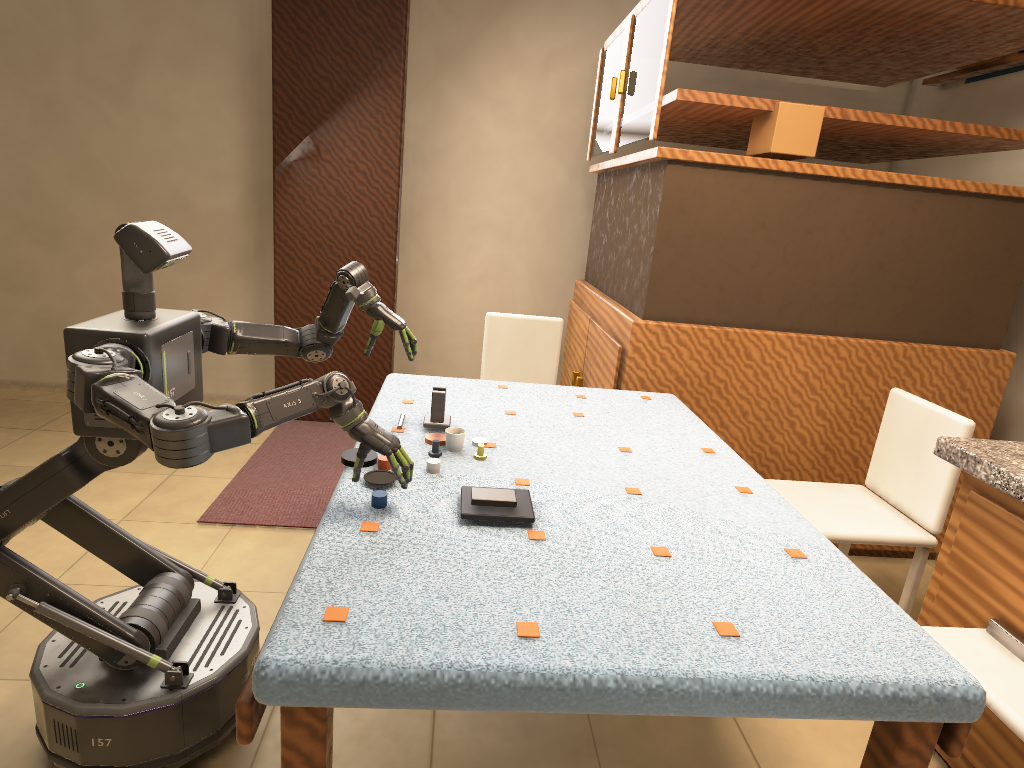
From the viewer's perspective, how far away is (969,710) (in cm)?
98.5

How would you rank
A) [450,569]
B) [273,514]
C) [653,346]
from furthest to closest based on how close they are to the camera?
1. [273,514]
2. [653,346]
3. [450,569]

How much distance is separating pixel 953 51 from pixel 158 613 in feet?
12.469

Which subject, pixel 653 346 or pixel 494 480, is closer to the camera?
pixel 494 480

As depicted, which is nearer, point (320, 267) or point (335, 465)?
point (335, 465)

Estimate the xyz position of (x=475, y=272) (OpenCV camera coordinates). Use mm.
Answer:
(-235, -719, 4022)

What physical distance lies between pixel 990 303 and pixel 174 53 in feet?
14.206

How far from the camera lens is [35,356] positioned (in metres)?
3.981

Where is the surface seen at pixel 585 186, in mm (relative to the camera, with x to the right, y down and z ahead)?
(461, -1240, 3919)

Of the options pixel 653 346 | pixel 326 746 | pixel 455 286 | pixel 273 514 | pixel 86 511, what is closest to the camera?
pixel 326 746

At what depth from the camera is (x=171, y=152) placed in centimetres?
370.2

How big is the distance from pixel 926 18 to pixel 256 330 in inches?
109.50

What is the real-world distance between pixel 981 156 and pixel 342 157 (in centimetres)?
343.6

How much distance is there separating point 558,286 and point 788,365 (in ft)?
5.909

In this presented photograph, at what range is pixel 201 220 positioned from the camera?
12.532 feet

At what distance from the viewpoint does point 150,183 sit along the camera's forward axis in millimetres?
3741

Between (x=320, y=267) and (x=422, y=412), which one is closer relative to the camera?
(x=422, y=412)

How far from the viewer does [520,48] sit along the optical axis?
3.673 meters

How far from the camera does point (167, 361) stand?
1.383m

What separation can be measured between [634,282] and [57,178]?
11.363ft

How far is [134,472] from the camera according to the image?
3025 mm

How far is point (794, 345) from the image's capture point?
257.4 centimetres

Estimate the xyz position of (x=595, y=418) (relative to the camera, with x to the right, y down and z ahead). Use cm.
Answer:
(27.9, 11.5, 208.9)
